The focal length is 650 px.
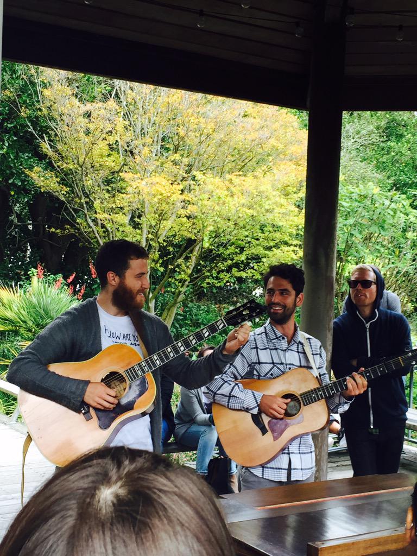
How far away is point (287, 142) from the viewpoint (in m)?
11.4

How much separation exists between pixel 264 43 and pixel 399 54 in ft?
3.30

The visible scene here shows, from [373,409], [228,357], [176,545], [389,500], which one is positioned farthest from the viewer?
[373,409]

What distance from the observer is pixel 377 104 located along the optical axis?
16.8 feet

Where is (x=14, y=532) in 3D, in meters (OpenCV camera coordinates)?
(-0.15, 0.20, 0.52)

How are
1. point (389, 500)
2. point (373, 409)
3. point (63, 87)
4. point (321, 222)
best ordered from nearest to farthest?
point (389, 500) → point (373, 409) → point (321, 222) → point (63, 87)

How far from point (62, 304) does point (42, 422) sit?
6.66m

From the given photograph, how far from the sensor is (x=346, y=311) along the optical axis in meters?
4.18

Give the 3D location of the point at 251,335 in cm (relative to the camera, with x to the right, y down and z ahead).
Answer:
(23, 31, 346)

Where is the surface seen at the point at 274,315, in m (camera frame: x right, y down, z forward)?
(0.35, 0.20, 3.50)

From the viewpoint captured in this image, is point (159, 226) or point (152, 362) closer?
point (152, 362)

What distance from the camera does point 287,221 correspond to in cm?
1116

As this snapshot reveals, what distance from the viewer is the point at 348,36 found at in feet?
15.1

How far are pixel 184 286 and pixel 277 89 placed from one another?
7.25m

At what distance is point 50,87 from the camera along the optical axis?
1116 cm

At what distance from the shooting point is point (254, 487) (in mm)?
3246

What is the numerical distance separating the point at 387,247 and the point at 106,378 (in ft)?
30.6

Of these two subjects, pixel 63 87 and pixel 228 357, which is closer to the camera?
pixel 228 357

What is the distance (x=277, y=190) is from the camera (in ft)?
37.0

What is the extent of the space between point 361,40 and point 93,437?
3.33 metres

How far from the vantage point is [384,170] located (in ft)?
50.7

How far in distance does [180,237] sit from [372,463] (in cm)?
797

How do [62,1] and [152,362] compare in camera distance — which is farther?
[62,1]
